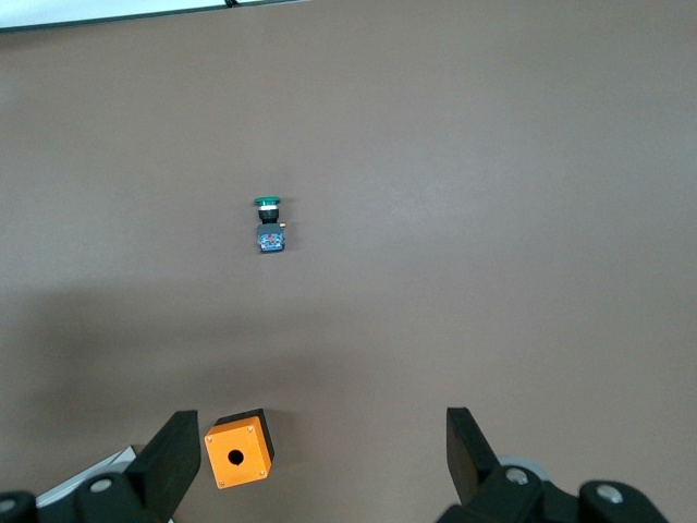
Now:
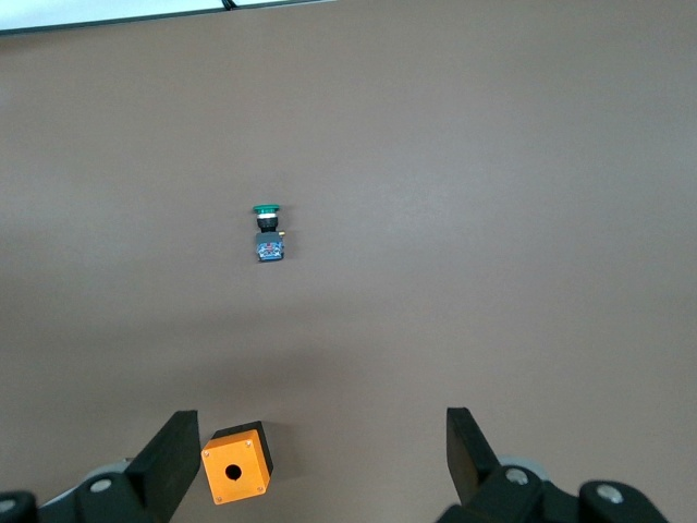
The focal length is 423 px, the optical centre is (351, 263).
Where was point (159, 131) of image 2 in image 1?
[163, 125]
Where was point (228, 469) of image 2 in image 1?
[230, 454]
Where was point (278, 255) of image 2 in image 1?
[279, 246]
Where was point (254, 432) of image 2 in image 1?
[256, 418]
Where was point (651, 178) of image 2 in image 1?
[643, 170]
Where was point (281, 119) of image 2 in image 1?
[282, 113]
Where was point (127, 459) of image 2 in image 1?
[132, 447]
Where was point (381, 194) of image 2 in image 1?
[380, 186]
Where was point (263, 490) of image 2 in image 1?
[264, 475]
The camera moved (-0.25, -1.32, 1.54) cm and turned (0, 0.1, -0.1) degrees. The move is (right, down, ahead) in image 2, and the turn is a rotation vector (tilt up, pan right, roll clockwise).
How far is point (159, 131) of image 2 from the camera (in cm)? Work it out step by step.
In image 1: (163, 125)
Lens distortion: small
Corrected for the turn = (163, 125) rotated by (0, -0.1, 0.1) degrees = (162, 125)
Shift in y = 125 - 131 = -6 px, too small to triangulate
Depth by eye ≈ 61.2 cm
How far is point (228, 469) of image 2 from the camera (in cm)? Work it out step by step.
In image 1: (230, 454)
Lens distortion: small
Corrected for the turn = (230, 454) rotated by (0, -0.1, 0.1) degrees = (229, 454)
Shift in y = 454 - 469 = -15 px
Pixels from centre = 454 - 263 = 191 px
Depth = (focal length * move down - pixels from centre * move ahead) / shift = (423 * (-1.32) - 191 * 1.54) / (-15) = (-558.36 - 294.14) / (-15) = -852.5 / (-15) = 56.8 cm
